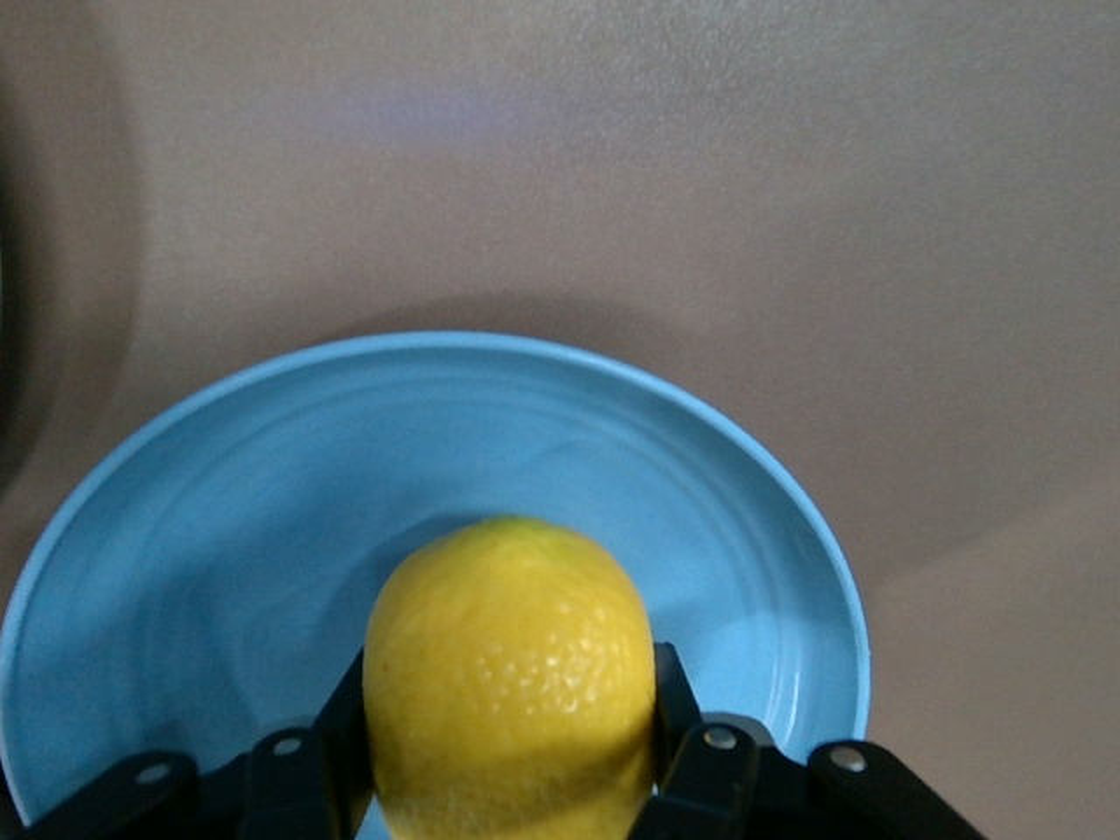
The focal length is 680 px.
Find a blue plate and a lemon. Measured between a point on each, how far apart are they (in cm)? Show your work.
Blue plate: at (196, 594), depth ~ 15.9 cm
Lemon: at (508, 678), depth ~ 11.7 cm
Offset in the image plane ~ 7.7 cm
Depth offset = 15.9 - 11.7 = 4.2 cm
Total distance = sqrt(offset in the image plane**2 + depth offset**2) = sqrt(7.7**2 + 4.2**2) = 8.8 cm
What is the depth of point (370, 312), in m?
0.146
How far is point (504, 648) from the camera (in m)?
0.119
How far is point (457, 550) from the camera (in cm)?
13.5
